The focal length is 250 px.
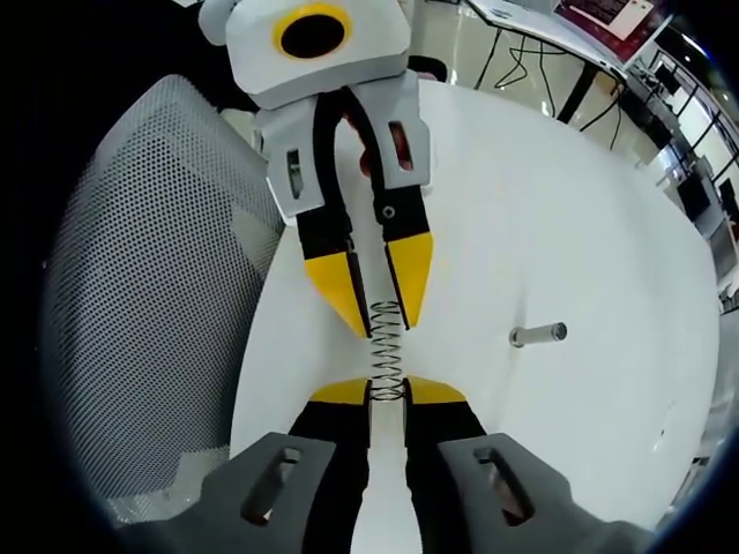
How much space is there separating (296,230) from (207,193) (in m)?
0.089

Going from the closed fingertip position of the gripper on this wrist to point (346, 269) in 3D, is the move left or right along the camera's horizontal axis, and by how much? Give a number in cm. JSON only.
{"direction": "left", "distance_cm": 1.9}

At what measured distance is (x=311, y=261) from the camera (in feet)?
0.371

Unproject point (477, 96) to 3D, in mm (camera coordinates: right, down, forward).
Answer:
(150, -269, 278)

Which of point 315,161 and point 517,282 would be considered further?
point 517,282

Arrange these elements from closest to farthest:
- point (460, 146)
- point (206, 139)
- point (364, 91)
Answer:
point (364, 91) → point (206, 139) → point (460, 146)

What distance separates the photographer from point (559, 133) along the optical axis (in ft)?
0.839

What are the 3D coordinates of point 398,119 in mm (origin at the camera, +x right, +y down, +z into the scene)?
(10, -72, 99)

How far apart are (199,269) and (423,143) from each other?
18.5 centimetres

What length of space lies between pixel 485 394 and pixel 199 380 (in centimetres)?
24.1

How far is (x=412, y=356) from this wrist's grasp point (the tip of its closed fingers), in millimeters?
51

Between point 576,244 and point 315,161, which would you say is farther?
point 576,244

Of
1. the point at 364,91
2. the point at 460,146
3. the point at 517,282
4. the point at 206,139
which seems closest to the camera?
the point at 364,91

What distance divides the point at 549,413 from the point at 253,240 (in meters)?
0.310

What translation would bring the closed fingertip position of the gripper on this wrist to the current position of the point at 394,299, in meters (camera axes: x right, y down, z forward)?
(0.008, -0.042, 0.061)

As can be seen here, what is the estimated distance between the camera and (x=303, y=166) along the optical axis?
10.4cm

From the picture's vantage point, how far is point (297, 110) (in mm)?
96

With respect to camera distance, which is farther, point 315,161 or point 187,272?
point 187,272

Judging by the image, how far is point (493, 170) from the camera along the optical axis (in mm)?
227

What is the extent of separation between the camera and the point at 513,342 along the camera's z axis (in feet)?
0.554

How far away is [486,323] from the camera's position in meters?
0.177

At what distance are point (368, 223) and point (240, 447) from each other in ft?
0.771

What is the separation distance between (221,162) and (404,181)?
0.510 ft

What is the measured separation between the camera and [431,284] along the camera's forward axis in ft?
0.621

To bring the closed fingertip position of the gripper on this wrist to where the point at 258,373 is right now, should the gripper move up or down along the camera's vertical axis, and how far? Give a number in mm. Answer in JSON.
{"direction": "down", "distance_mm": 20}

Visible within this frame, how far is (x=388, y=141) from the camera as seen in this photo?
0.333ft

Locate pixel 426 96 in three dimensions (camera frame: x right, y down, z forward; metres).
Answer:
(0.068, -0.251, 0.276)
